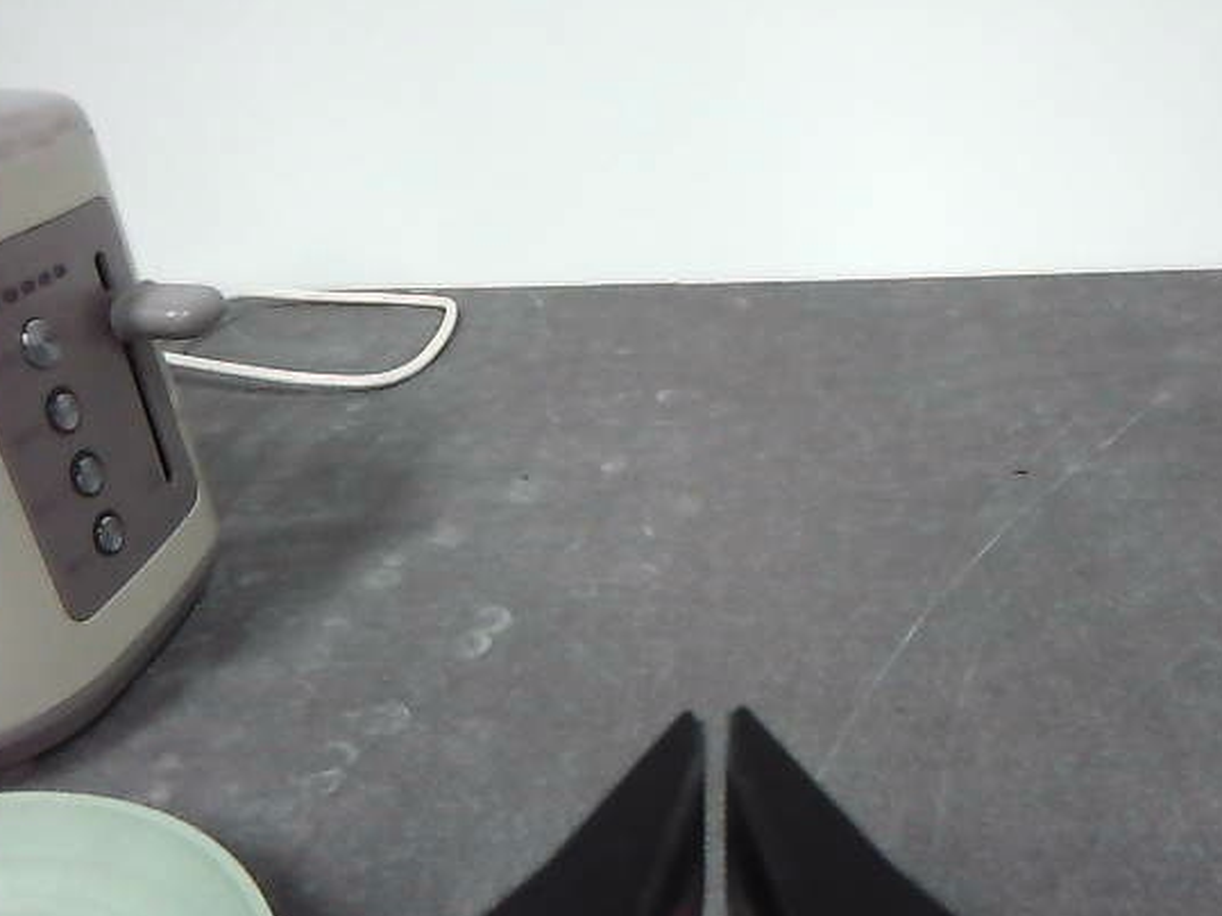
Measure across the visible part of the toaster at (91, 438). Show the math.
Physical span ≈ 18.3 cm
Opposite edges: (91, 132), (91, 717)
Span in pixels = 717 - 132 = 585 px
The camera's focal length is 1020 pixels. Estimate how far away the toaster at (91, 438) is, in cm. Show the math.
Distance from the camera = focal length · physical span / span in pixels = 1020 · 18.3 / 585 = 31.9 cm
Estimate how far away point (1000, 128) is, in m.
0.658
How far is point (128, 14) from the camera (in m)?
0.651
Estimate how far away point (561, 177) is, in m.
0.687
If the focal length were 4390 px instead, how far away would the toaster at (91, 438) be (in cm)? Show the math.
Distance from the camera = focal length · physical span / span in pixels = 4390 · 18.3 / 585 = 137.3 cm
